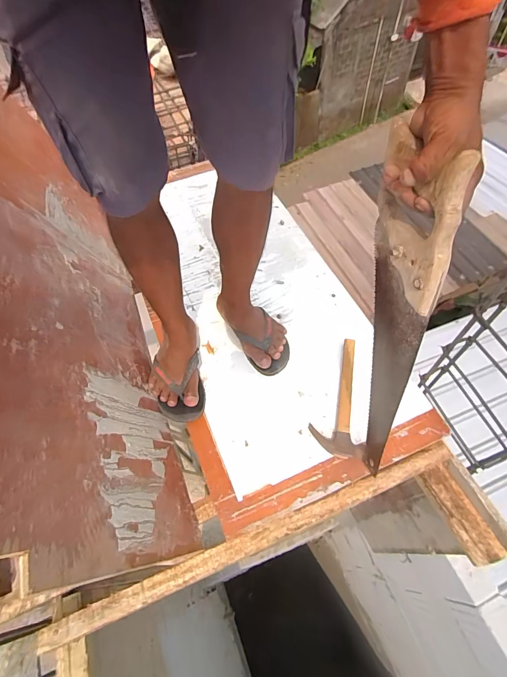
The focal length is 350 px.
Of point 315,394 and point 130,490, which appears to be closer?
point 130,490

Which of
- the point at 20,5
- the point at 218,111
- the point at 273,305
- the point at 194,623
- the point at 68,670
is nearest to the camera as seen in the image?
the point at 20,5

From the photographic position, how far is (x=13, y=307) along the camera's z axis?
1.679ft

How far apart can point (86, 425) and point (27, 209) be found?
44.8 centimetres

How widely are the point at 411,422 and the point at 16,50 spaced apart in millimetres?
800

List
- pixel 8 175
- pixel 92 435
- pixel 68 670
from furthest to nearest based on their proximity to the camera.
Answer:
1. pixel 8 175
2. pixel 68 670
3. pixel 92 435

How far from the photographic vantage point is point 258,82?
43.1 centimetres

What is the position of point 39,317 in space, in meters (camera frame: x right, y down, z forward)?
(-0.333, -0.032, 0.551)

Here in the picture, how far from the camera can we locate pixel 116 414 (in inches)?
23.63

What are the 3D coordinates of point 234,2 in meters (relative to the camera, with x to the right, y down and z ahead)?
(-0.020, -0.351, 0.370)

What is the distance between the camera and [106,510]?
476 millimetres

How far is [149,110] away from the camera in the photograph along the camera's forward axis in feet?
1.511

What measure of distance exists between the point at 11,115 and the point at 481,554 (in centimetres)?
136.7

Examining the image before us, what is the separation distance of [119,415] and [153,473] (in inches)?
4.55

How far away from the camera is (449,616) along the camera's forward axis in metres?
1.043

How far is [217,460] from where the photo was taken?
0.685m

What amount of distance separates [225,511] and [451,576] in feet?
2.514

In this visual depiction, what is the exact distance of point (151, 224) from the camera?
57.8 cm

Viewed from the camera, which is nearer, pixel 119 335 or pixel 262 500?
pixel 262 500

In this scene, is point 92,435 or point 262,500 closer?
point 92,435

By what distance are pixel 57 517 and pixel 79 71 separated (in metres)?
0.491

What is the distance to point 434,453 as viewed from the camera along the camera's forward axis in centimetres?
69.0

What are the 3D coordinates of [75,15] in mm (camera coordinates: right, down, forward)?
(-179, -324, 355)
